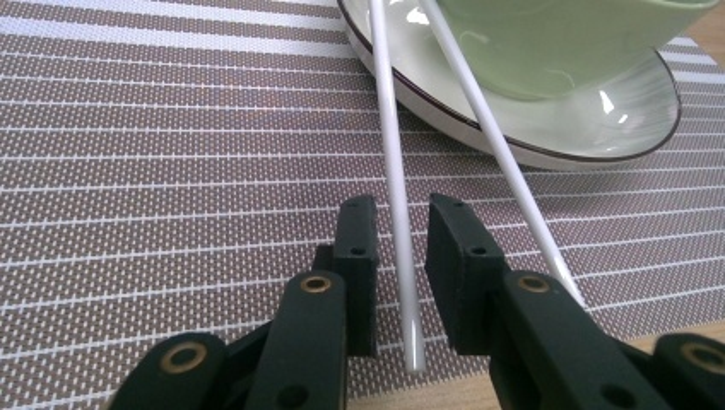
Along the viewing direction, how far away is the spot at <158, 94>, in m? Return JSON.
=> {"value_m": 0.148}
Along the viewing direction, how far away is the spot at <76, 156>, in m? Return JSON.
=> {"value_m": 0.125}
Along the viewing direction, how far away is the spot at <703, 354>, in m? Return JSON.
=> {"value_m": 0.059}
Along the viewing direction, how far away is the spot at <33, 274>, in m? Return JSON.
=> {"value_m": 0.103}
